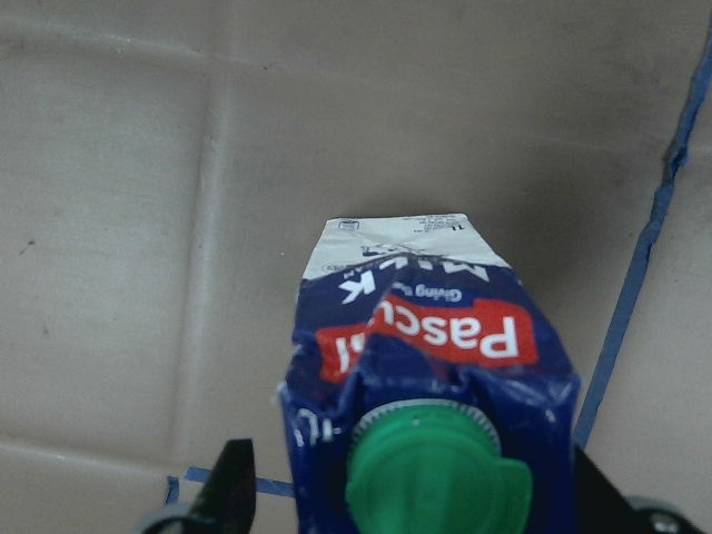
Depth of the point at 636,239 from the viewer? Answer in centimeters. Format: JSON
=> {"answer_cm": 27.4}
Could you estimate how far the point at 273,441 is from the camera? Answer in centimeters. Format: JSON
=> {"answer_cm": 31.2}
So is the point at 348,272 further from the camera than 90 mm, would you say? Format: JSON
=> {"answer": true}
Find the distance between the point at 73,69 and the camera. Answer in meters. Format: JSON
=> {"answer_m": 0.257}
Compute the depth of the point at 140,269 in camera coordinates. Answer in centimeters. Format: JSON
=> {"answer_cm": 28.5}
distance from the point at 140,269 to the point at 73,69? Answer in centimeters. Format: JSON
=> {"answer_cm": 10.6}
